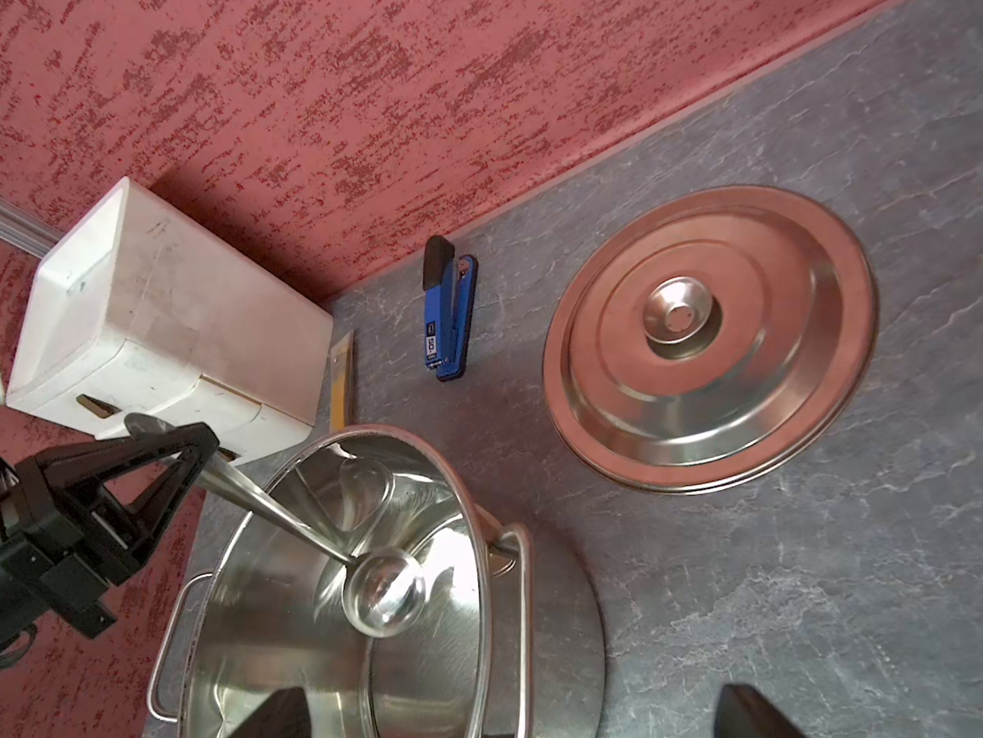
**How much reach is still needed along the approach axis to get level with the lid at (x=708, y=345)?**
Around 32.0 cm to go.

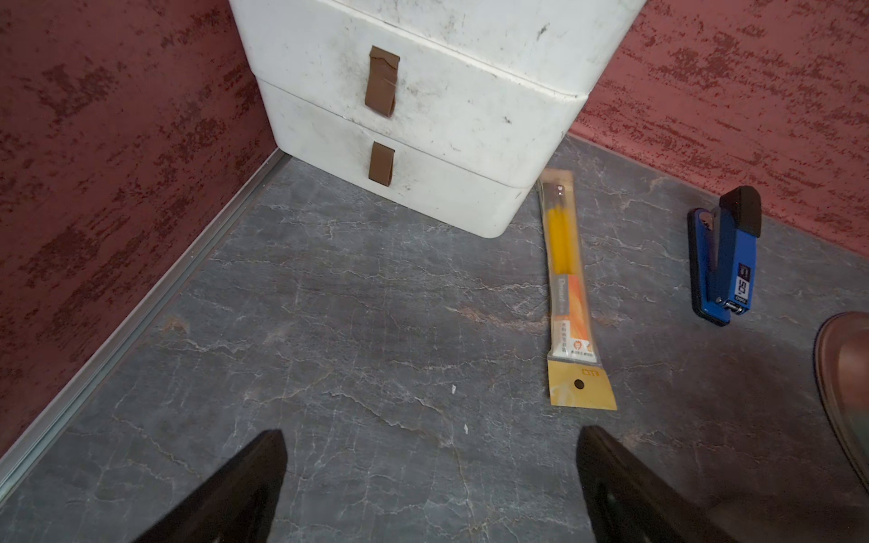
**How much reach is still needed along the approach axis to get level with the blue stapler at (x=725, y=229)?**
Around 25.8 cm to go.

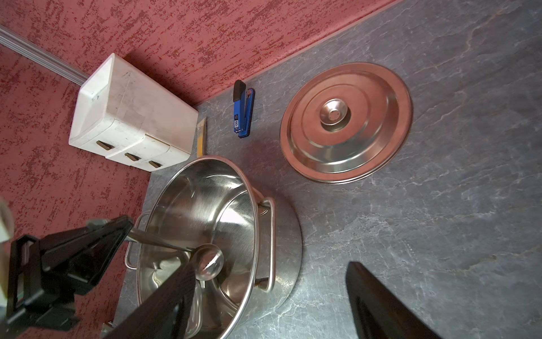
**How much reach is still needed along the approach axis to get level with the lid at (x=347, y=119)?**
Around 31.3 cm to go.

